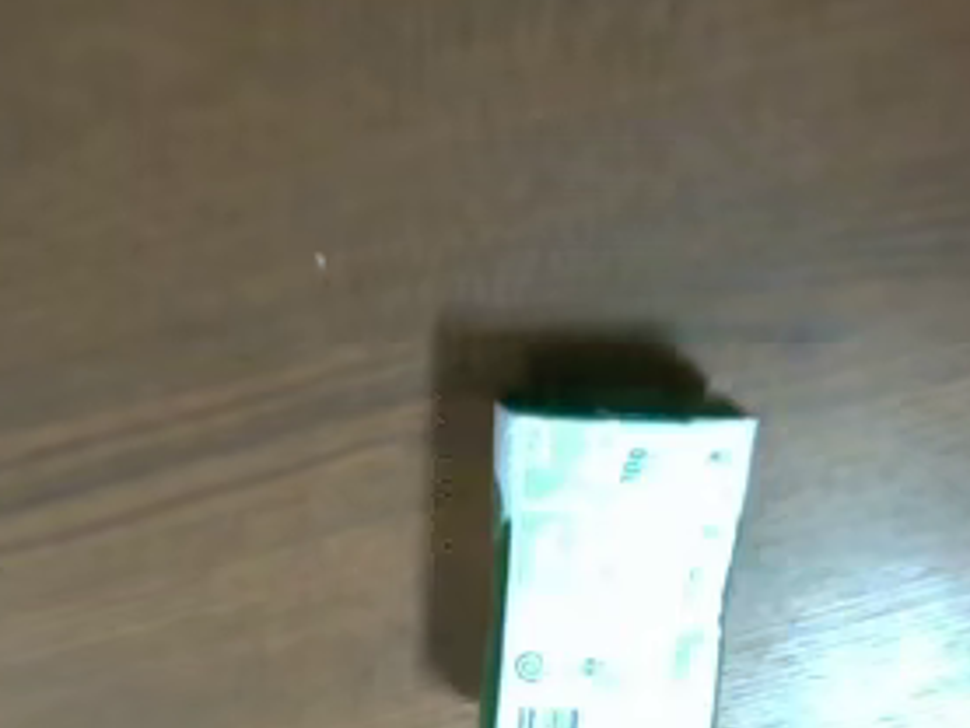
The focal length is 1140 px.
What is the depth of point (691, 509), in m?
0.256
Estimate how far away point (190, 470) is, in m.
0.271
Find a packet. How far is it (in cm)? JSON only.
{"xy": [611, 582], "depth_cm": 25.9}
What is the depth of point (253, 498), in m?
0.274
